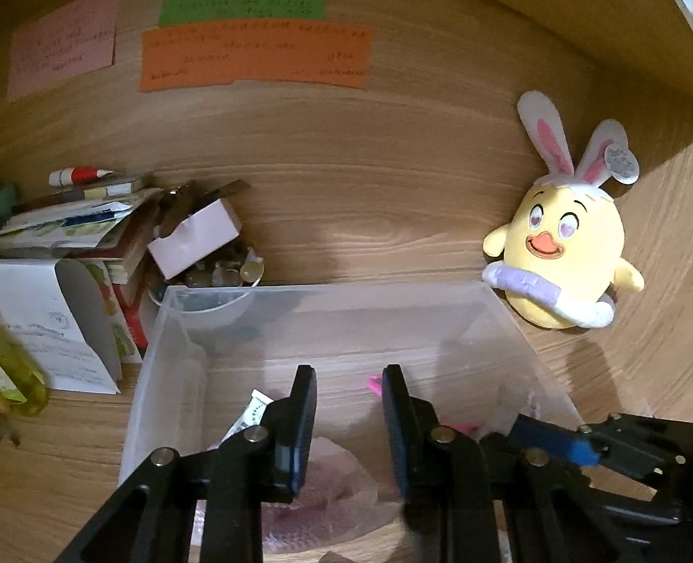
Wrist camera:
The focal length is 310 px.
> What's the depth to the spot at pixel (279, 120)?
approx. 9.9 inches
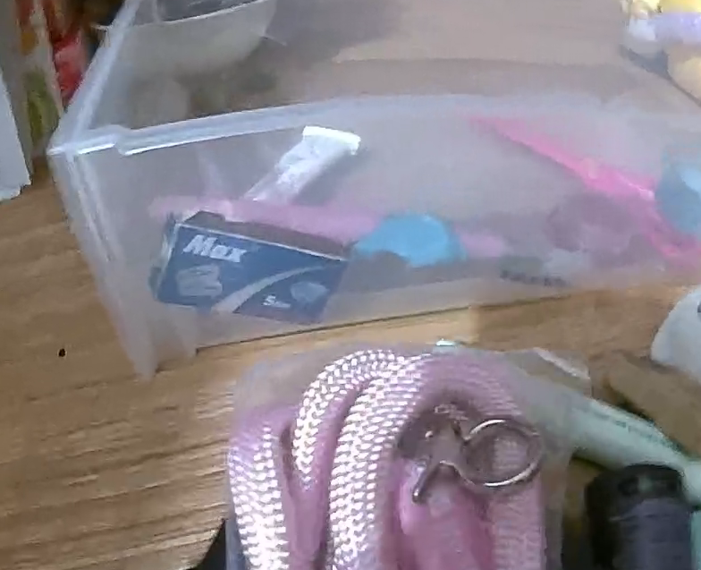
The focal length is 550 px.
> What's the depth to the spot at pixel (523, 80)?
approx. 11.1 inches
